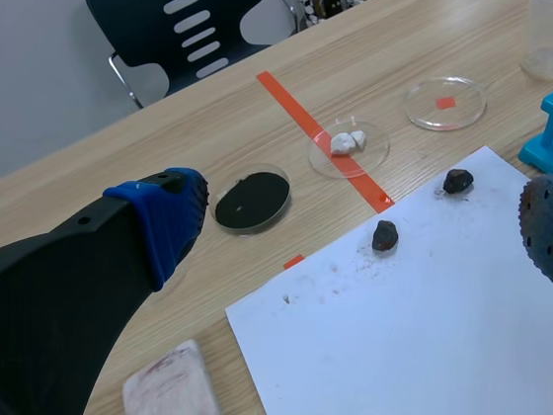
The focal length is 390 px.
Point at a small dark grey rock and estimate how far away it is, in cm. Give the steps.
Position in the image: (457, 182)
Endpoints: (444, 181), (472, 181)
Apparent size = 472 - 444 = 28 px
True size ≈ 2.7 cm
Depth = focal length * true size / apparent size = 390 * 2.7 / 28 = 37.6 cm
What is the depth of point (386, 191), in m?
0.393
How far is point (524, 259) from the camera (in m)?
0.315
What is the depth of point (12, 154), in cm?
119.6
